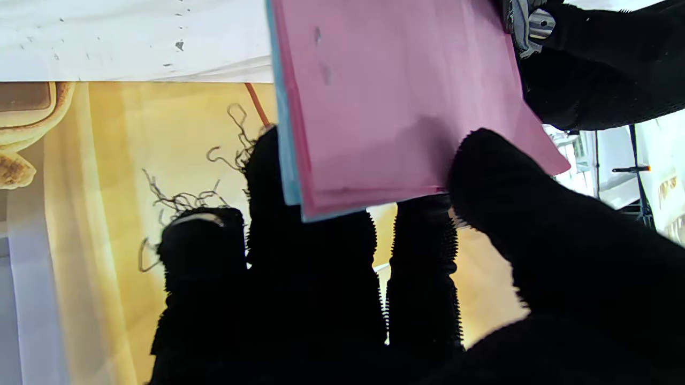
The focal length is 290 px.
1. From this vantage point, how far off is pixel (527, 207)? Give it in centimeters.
6.5 cm
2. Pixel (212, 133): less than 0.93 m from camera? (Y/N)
Y
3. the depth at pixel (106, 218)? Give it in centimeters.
37.7 cm
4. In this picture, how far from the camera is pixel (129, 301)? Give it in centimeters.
37.4 cm
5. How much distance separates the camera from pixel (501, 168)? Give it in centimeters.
7.3 cm
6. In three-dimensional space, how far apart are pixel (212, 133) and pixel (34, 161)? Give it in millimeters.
218 mm
